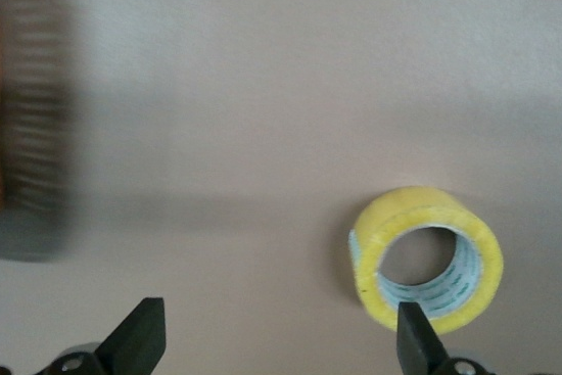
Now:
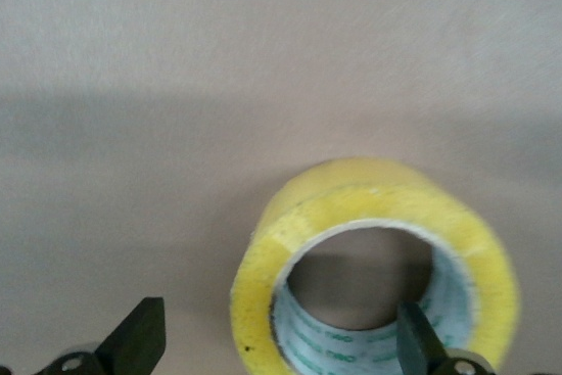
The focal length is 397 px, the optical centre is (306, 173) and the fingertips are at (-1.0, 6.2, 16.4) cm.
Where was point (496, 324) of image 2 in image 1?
[492, 275]
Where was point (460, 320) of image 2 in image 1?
[472, 274]
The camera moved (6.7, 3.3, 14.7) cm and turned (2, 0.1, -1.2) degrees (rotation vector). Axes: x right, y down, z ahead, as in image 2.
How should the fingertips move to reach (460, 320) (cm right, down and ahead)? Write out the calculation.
In image 1: (472, 274)
Lens distortion: small, but the shift is too small to rely on once the turn is undone
Depth by eye ≈ 15.8 cm
Right of the camera = (x - centre x) · depth / focal length = (460 - 306) · 15.8 / 397 = 6.1 cm
Down from the camera = (y - centre y) · depth / focal length = (320 - 173) · 15.8 / 397 = 5.9 cm
Offset = (right, down, depth) - fingertips = (6.1, 5.9, 15.8) - (-1.0, 6.2, 16.4) = (7.1, -0.3, -0.6) cm
Is that point where the fingertips would close? no
